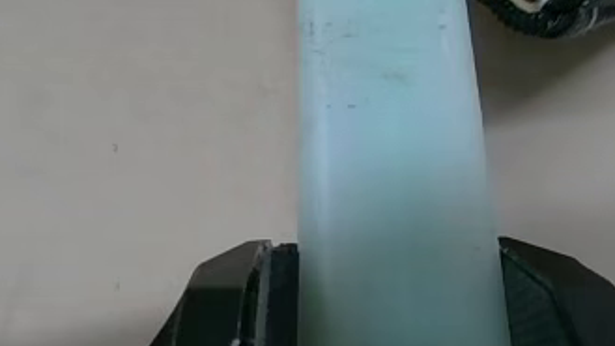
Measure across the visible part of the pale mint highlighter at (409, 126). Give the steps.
Physical size ≈ 2.3 cm
Edge pixels: (300, 134), (481, 121)
Apparent size = √((481 − 300)² + (134 − 121)²) = 181 px
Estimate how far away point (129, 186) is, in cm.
16.7
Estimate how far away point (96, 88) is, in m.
0.17
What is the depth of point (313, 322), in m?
0.08
